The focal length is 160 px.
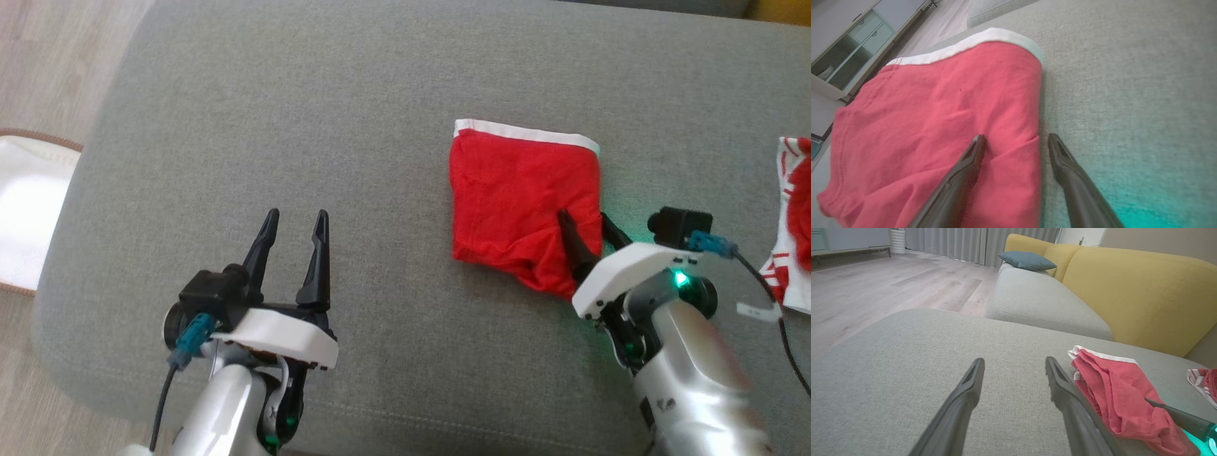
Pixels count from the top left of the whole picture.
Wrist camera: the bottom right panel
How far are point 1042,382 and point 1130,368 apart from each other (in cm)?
15.5

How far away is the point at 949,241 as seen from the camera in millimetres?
3121

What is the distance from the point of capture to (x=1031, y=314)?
615mm

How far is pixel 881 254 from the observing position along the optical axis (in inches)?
91.61

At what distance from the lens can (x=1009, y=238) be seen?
8.118 ft

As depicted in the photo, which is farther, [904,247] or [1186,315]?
[904,247]

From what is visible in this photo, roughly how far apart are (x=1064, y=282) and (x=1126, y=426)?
152.9cm

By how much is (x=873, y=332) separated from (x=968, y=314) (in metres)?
0.98

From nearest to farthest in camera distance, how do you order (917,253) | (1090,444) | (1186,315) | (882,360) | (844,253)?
(1090,444) < (882,360) < (1186,315) < (844,253) < (917,253)

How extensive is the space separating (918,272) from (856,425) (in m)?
2.29

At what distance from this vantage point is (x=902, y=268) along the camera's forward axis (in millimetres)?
1932

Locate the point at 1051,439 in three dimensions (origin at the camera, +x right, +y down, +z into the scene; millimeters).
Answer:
(46, 110, 186)

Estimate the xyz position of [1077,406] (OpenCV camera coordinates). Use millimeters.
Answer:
(28, 26, 68)

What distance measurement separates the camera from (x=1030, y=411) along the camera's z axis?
0.685 ft

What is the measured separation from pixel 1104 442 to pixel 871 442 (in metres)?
0.21

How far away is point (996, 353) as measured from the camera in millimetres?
293

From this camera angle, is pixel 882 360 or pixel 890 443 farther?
pixel 882 360

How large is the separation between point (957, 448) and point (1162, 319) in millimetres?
778

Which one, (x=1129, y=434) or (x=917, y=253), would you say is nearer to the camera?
(x=1129, y=434)

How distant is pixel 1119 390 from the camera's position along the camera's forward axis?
0.622 feet

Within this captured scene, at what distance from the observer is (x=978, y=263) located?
11.020 feet

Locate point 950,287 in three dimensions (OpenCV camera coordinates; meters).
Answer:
(-0.691, -0.675, 1.689)

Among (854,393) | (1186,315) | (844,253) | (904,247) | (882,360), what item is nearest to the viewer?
(854,393)
